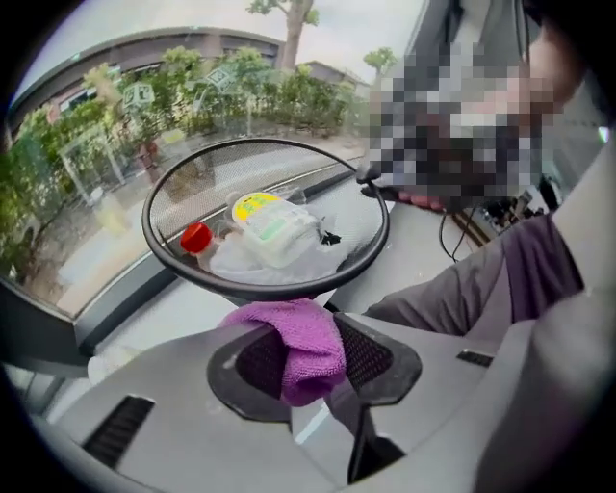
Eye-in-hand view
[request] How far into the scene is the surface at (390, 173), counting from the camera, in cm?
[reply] Close to 13.5 centimeters.
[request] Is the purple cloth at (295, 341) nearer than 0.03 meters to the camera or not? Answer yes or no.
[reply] no
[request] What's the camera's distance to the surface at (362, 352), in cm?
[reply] The camera is 7.2 centimeters from the surface at (362, 352).
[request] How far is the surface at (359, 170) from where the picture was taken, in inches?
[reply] Approximately 5.9 inches.
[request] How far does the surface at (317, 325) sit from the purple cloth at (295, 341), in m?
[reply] 0.017 meters
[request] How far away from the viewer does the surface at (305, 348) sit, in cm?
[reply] About 7.9 centimeters.
